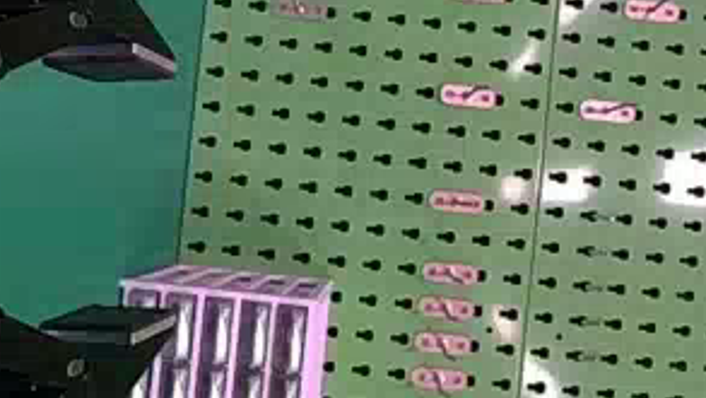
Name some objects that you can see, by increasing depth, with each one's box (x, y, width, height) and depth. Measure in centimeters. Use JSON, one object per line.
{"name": "pink pegboard hook", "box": [414, 330, 61, 29], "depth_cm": 73.3}
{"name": "pink pegboard hook", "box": [419, 297, 58, 26], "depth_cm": 73.3}
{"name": "pink pegboard hook", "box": [410, 367, 60, 26], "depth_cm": 73.4}
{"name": "pink pegboard hook", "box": [424, 263, 58, 24], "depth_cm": 73.4}
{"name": "pink pegboard hook", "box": [429, 191, 58, 24], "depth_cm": 73.5}
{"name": "pink pegboard hook", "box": [578, 99, 61, 24], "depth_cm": 73.7}
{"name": "pink pegboard hook", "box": [441, 84, 60, 27], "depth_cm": 73.9}

